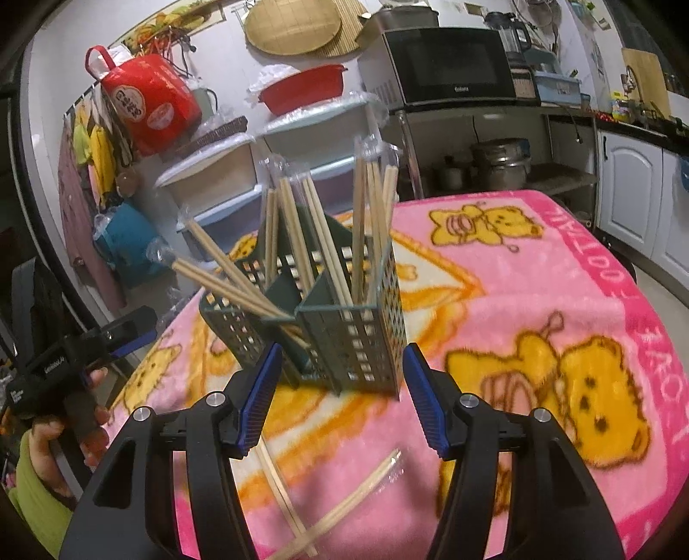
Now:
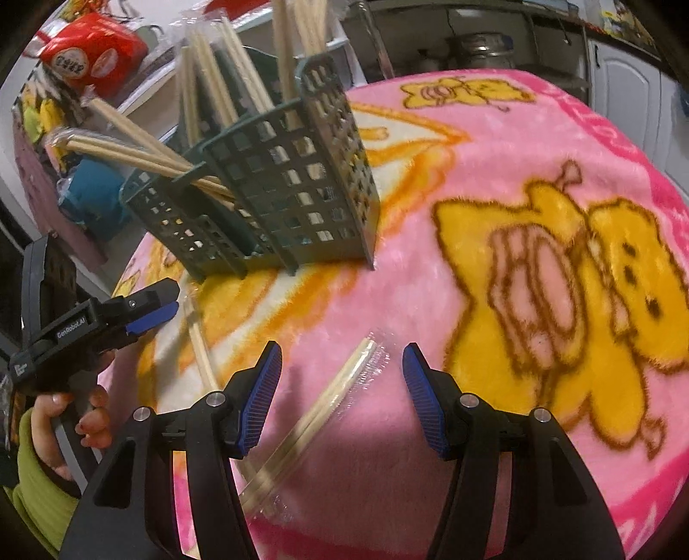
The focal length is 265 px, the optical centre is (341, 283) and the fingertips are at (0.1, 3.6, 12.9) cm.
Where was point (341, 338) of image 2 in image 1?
[374, 446]
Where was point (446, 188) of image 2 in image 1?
[458, 339]
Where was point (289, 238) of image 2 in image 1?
[342, 374]
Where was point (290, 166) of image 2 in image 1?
[353, 323]
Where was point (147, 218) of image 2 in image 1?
[222, 330]
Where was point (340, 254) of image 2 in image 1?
[377, 388]
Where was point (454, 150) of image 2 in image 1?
[467, 306]
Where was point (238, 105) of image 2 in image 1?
[311, 256]
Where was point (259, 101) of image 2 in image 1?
[337, 281]
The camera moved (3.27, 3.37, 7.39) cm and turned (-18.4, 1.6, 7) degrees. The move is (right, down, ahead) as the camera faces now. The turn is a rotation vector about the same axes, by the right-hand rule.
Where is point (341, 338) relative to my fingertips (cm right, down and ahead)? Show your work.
In image 1: (374, 446)
Lens distortion: too large to triangulate
Depth by eye ≈ 14.3 cm
Right of the camera = (x - centre x) × depth / focal length = (341 - 341) × 14.3 / 265 = 0.0 cm
Down from the camera = (y - centre y) × depth / focal length = (338 - 283) × 14.3 / 265 = 3.0 cm
From the fingertips = (right, down, depth) - fingertips = (0.0, 3.0, 14.3) - (0.1, 3.6, 12.9) = (-0.1, -0.6, 1.4) cm
Would closing now pinch that exact spot? maybe
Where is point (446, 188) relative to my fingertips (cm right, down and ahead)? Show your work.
In image 1: (458, 339)
Lens distortion: too large to triangulate
Depth by eye ≈ 17.8 cm
Right of the camera ≈ 7.8 cm
Down from the camera ≈ -7.0 cm
From the fingertips = (right, down, depth) - fingertips = (7.8, -7.0, 17.8) - (0.1, 3.6, 12.9) = (7.7, -10.6, 4.9) cm
Would closing now pinch that exact spot? no
